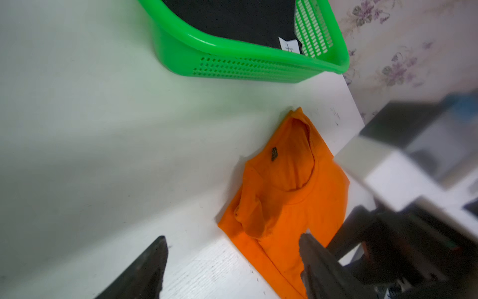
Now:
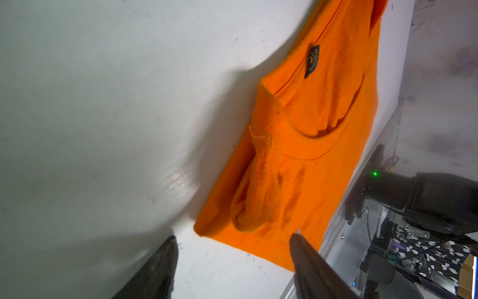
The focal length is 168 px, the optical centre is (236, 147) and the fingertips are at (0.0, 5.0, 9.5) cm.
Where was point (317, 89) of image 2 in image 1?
[282, 167]
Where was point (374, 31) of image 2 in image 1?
[311, 138]
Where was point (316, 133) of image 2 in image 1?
[288, 190]
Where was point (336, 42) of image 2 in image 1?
[288, 144]
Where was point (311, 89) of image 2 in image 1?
[278, 167]
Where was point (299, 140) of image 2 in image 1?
[276, 192]
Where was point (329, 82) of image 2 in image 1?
[290, 163]
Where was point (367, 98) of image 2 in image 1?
[328, 172]
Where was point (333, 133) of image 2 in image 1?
[300, 190]
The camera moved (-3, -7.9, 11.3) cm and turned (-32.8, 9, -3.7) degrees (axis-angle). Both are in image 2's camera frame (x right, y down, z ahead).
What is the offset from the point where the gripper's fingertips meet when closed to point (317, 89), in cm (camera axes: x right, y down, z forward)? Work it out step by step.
Same point in image 1: (282, 167)
Lens distortion: small
With the camera's turn undone = (282, 167) rotated by (32.8, -9, 3.7) degrees = (259, 68)
Shift in x = 259 - 317 = -58 px
Pixels from centre = 259 - 236 = 23 px
Depth = (focal length × move right - pixels from centre × move ahead) / shift = (168 × (-3) - 23 × 11.3) / (-58) = (-504 - 259.9) / (-58) = -763.9 / (-58) = 13.2 cm
Right of the camera ≈ 6.4 cm
Down from the camera ≈ -4.3 cm
From the fingertips = (right, down, depth) - fingertips = (6.4, -4.3, 13.2) - (0.0, 5.0, 9.5) = (6.4, -9.3, 3.7) cm
Would closing now pinch that exact spot? no
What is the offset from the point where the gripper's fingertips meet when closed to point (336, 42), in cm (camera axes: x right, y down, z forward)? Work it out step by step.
Same point in image 1: (288, 144)
Lens distortion: small
With the camera's turn undone = (288, 144) rotated by (32.8, -9, 3.7) degrees = (270, 40)
Shift in x = 270 - 336 = -66 px
Pixels from centre = 270 - 236 = 34 px
Depth = (focal length × move right - pixels from centre × move ahead) / shift = (168 × (-3) - 34 × 11.3) / (-66) = (-504 - 384.2) / (-66) = -888.2 / (-66) = 13.5 cm
Right of the camera ≈ 8.1 cm
Down from the camera ≈ -7.9 cm
From the fingertips = (right, down, depth) - fingertips = (8.1, -7.9, 13.5) - (0.0, 5.0, 9.5) = (8.1, -12.9, 4.0) cm
Would closing now pinch that exact spot? no
